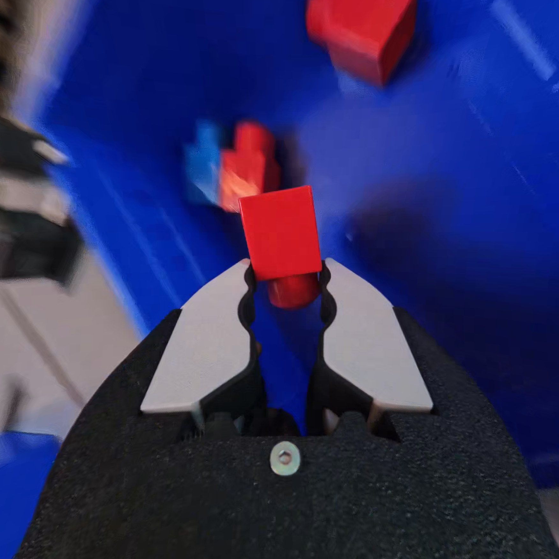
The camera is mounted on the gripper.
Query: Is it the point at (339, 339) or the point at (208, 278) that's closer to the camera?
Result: The point at (339, 339), I think.
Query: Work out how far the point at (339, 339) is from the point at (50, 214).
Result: Just about 15.9 inches.
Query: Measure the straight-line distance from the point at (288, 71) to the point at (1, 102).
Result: That's roughly 91.0 inches.
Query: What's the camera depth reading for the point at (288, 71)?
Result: Around 7.2 inches.
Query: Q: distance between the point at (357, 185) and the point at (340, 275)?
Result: Around 3.7 inches, point to point.
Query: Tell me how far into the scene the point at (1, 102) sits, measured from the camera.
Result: Close to 61.2 inches.
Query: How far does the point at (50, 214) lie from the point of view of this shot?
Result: Estimated at 12.9 inches.
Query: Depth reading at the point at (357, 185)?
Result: Around 6.9 inches.
